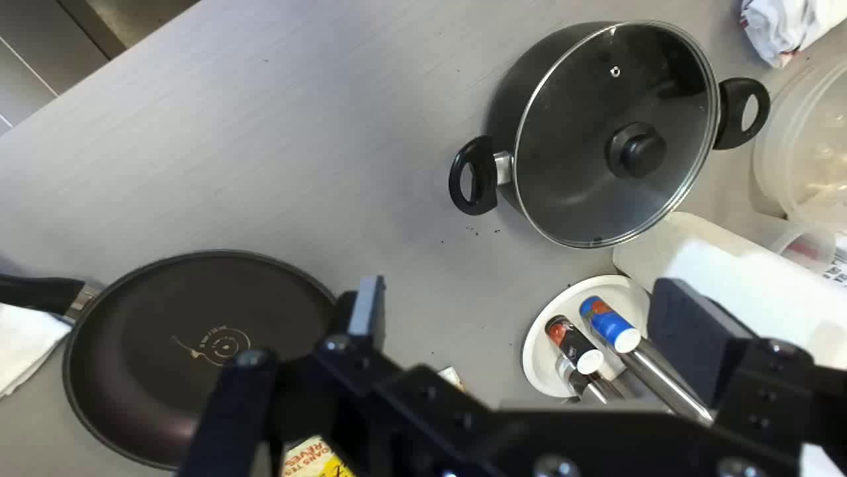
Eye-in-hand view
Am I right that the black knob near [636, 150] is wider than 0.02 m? yes
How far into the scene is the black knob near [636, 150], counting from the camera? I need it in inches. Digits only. 19.2
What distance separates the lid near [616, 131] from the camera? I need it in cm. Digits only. 51.0
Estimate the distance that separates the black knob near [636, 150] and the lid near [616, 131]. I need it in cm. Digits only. 3.4
